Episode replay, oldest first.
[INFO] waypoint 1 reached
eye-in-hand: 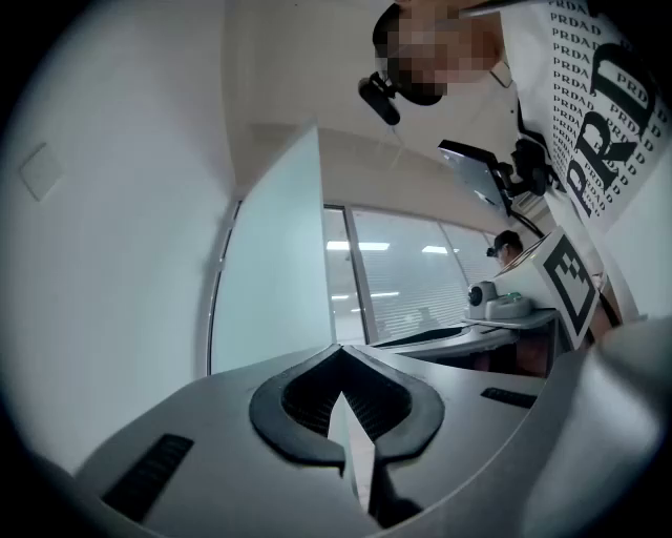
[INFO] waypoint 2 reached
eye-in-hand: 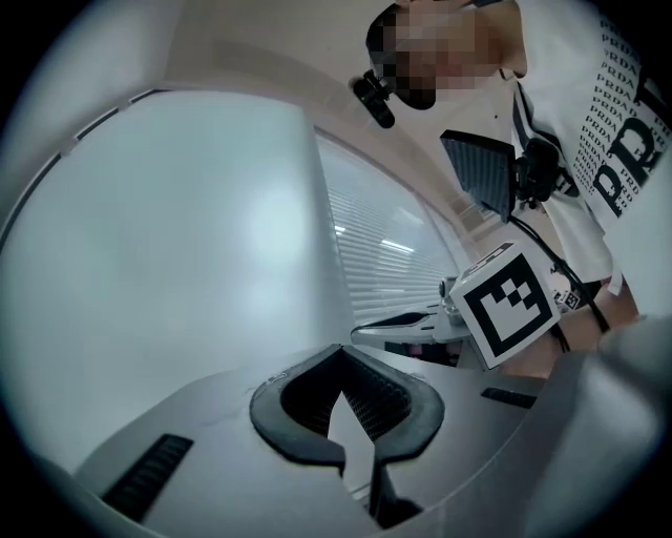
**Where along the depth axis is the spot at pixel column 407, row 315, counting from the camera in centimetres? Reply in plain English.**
From the viewpoint of this photo, the spot at pixel column 407, row 315 is 17.3 cm away.

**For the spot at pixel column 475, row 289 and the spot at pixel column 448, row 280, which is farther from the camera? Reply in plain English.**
Seen from the camera, of the spot at pixel column 475, row 289 and the spot at pixel column 448, row 280 the further one is the spot at pixel column 448, row 280.

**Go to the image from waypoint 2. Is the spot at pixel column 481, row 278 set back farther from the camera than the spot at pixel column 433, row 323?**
no

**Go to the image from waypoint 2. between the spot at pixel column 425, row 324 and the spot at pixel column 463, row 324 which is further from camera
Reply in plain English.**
For the spot at pixel column 425, row 324 versus the spot at pixel column 463, row 324, the deeper object is the spot at pixel column 425, row 324.

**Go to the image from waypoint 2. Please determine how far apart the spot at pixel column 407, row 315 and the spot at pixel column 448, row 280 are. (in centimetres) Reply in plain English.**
The distance of the spot at pixel column 407, row 315 from the spot at pixel column 448, row 280 is about 6.0 cm.

